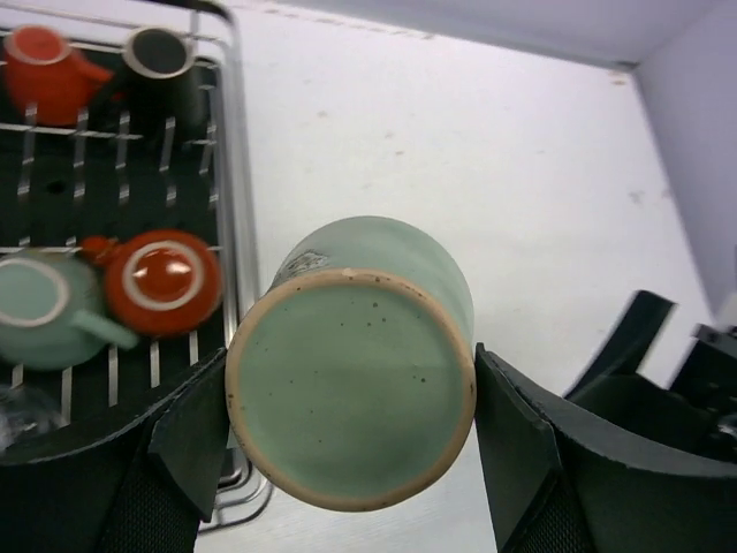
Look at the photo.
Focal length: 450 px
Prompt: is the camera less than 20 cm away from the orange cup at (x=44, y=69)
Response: no

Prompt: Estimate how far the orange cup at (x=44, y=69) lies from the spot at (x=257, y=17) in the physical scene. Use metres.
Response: Roughly 0.273 m.

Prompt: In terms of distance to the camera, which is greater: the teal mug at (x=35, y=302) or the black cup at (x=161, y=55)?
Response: Probably the black cup.

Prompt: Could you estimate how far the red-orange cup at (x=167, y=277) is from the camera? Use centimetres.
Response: Approximately 31.9 cm.

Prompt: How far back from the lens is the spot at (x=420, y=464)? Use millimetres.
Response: Approximately 128 mm.

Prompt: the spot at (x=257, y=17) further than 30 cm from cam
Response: yes

